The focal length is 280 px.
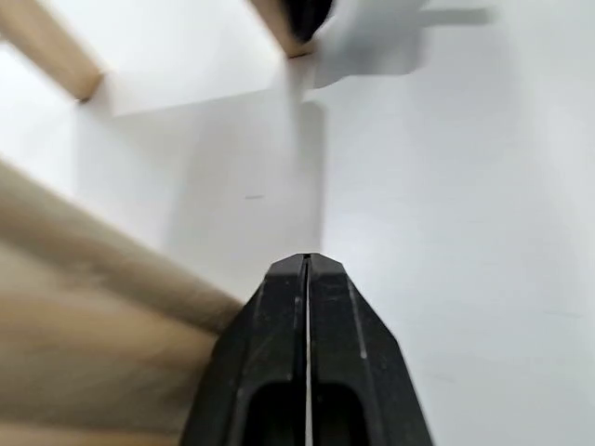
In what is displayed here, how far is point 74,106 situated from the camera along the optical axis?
21.5 cm

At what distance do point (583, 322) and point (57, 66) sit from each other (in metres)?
0.305

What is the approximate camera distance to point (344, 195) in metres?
0.121

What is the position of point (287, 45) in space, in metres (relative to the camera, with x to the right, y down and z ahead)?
(-0.009, -0.113, 0.161)

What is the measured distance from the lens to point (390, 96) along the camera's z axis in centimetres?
13.7

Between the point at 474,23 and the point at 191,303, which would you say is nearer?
the point at 191,303

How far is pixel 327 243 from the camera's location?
0.373 ft

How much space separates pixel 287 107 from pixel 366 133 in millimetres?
49

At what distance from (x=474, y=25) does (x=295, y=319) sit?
0.567 feet

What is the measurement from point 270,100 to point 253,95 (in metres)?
0.013

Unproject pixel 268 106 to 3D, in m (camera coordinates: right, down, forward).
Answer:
(-0.020, -0.076, 0.157)

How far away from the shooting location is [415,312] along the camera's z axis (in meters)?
0.094

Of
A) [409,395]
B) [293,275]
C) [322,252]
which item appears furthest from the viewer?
[322,252]

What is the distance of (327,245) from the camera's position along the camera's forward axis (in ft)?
0.372

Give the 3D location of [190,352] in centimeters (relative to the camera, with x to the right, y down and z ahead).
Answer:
(-2.7, 2.6, 6.7)

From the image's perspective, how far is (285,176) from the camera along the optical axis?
0.440 feet

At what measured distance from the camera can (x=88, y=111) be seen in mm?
207

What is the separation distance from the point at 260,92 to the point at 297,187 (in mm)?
73

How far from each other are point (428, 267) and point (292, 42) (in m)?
0.145

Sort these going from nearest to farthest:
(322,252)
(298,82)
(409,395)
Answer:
1. (409,395)
2. (322,252)
3. (298,82)

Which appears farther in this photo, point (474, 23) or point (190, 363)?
point (474, 23)

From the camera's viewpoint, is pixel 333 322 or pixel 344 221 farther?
pixel 344 221

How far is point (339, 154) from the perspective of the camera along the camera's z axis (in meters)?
0.130
